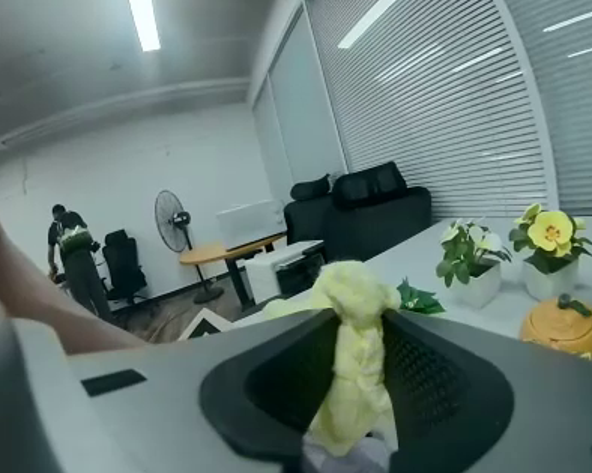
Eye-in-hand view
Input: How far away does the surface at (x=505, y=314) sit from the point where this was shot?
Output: roughly 0.25 metres
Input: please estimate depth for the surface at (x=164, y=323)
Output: roughly 2.56 metres
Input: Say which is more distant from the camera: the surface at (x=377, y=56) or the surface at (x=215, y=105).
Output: the surface at (x=215, y=105)
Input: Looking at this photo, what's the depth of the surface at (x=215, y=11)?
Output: roughly 1.76 metres
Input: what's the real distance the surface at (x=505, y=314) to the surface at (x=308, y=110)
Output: roughly 1.80 metres
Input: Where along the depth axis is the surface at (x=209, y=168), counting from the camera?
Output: roughly 3.28 metres
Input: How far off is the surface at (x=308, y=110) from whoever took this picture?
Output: roughly 1.63 metres
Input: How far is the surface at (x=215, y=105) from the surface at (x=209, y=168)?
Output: roughly 0.99 metres
